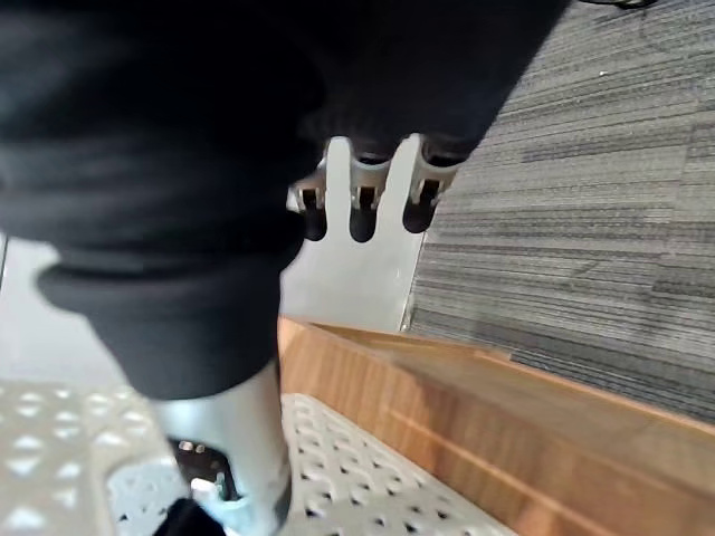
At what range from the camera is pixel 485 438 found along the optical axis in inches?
5.53

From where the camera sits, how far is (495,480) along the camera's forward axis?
0.13m

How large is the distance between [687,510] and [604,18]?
2.449ft

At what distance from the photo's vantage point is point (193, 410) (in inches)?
2.26

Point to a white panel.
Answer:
(358, 285)

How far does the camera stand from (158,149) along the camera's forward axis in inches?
1.49

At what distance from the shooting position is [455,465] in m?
0.14

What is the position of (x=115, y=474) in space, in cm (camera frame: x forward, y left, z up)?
(12.6, 8.7, -7.2)

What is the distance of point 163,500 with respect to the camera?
4.34 inches

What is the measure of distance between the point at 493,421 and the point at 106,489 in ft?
0.48

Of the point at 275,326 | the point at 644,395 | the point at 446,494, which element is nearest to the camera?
the point at 275,326

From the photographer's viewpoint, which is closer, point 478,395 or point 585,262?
point 478,395

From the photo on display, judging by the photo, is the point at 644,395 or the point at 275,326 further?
the point at 644,395

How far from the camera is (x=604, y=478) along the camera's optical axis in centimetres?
11.6

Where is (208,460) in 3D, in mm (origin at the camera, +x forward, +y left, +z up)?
(60, 25, -32)

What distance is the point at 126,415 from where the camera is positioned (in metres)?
0.15

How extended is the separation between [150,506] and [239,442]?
0.08m

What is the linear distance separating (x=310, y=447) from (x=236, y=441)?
0.09 meters
